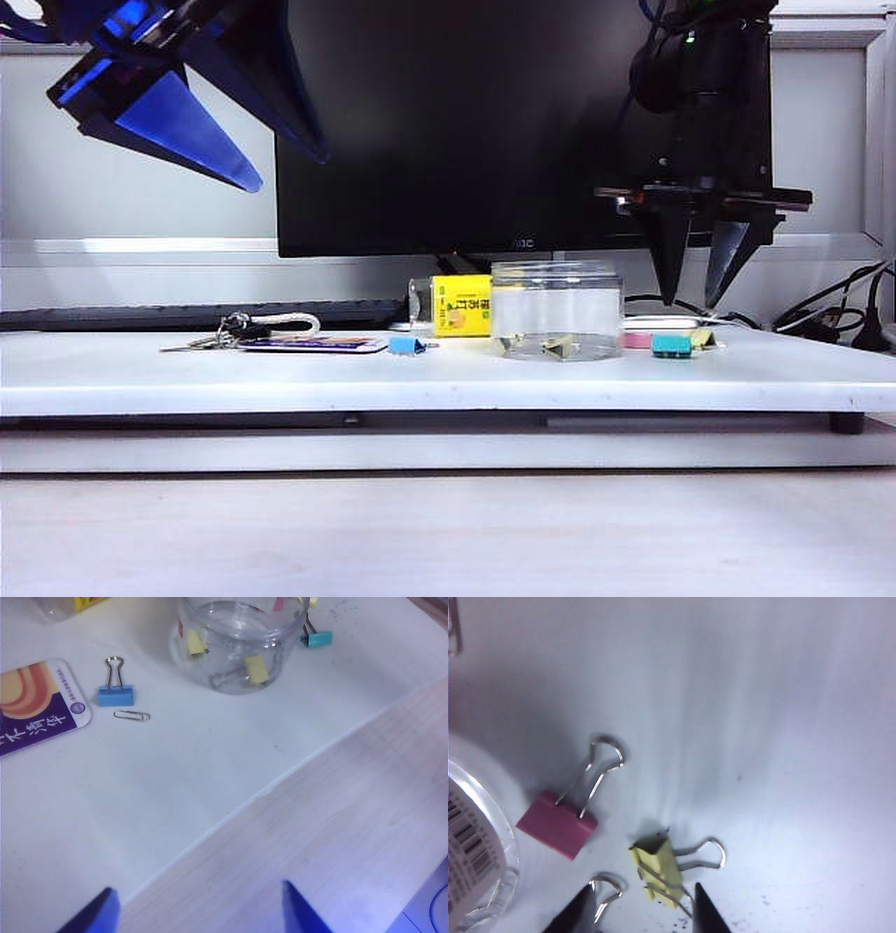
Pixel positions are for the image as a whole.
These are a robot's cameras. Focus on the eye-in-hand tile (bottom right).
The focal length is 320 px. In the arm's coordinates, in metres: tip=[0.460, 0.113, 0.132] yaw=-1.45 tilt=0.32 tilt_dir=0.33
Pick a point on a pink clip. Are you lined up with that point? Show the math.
Pink clip: pixel (560, 822)
Where the gripper would land: (661, 832)
Error right in the picture ≈ -0.040 m
Error up in the picture ≈ 0.006 m
Picture right, in the arm's axes = (cos(yaw), sin(yaw)) = (cos(-1.45), sin(-1.45)) = (0.121, -0.993)
Picture up, in the arm's axes = (-sin(yaw), cos(yaw)) = (0.993, 0.121)
Move = error right × picture right + error up × picture up = -0.040 × (0.121, -0.993) + 0.006 × (0.993, 0.121) = (0.001, 0.040) m
Goal = tip + move = (0.460, 0.113) + (0.001, 0.040) = (0.461, 0.153) m
Length of the move = √(0.001² + 0.040²) = 0.040 m
Lined up (within 0.02 m)? 0.040 ≥ 0.02, so no
